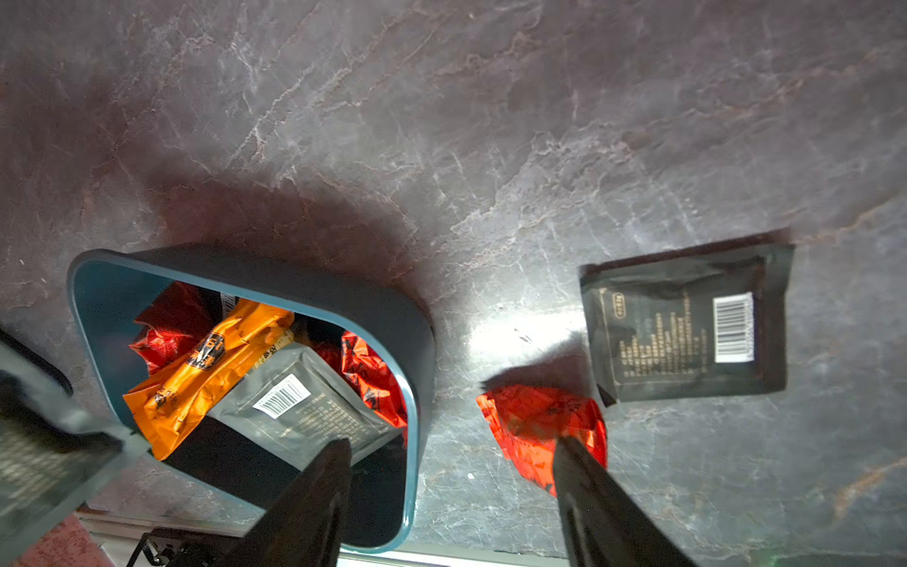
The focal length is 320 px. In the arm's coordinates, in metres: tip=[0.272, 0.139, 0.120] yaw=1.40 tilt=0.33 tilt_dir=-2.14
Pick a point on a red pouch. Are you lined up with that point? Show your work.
Red pouch: pixel (177, 322)
Where the gripper would land: (504, 306)
Offset right in the image ≈ -0.235 m
Offset up in the image ≈ -0.028 m
Image right, in the arm's axes = (cos(yaw), sin(yaw)) = (cos(1.40), sin(1.40)) = (0.170, 0.985)
Image up, in the arm's axes = (-sin(yaw), cos(yaw)) = (-0.985, 0.170)
Move = offset right × image right + offset up × image up = -0.235 × (0.170, 0.985) + (-0.028) × (-0.985, 0.170) = (-0.012, -0.236) m
Target = tip + move = (0.272, 0.139) + (-0.012, -0.236) = (0.260, -0.097) m
Length of the move = √((-0.012)² + (-0.236)²) = 0.236 m
Lined up (within 0.02 m)? 0.236 ≥ 0.02, so no
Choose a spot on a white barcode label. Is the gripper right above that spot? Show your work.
White barcode label: pixel (735, 339)
Where the gripper would land: (504, 306)
Offset right in the image ≈ 0.118 m
Offset up in the image ≈ 0.000 m
Image right, in the arm's axes = (cos(yaw), sin(yaw)) = (cos(1.40), sin(1.40)) = (0.170, 0.985)
Image up, in the arm's axes = (-sin(yaw), cos(yaw)) = (-0.985, 0.170)
Move = offset right × image right + offset up × image up = 0.118 × (0.170, 0.985) + 0.000 × (-0.985, 0.170) = (0.020, 0.116) m
Target = tip + move = (0.272, 0.139) + (0.020, 0.116) = (0.292, 0.255) m
Length of the move = √(0.020² + 0.116²) = 0.118 m
Lined up (within 0.02 m)? 0.118 ≥ 0.02, so no
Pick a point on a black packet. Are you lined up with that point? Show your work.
Black packet: pixel (685, 312)
Where the gripper would land: (504, 306)
Offset right in the image ≈ 0.092 m
Offset up in the image ≈ 0.011 m
Image right, in the arm's axes = (cos(yaw), sin(yaw)) = (cos(1.40), sin(1.40)) = (0.170, 0.985)
Image up, in the arm's axes = (-sin(yaw), cos(yaw)) = (-0.985, 0.170)
Move = offset right × image right + offset up × image up = 0.092 × (0.170, 0.985) + 0.011 × (-0.985, 0.170) = (0.005, 0.092) m
Target = tip + move = (0.272, 0.139) + (0.005, 0.092) = (0.277, 0.231) m
Length of the move = √(0.005² + 0.092²) = 0.092 m
Lined up (within 0.02 m)? 0.092 ≥ 0.02, so no
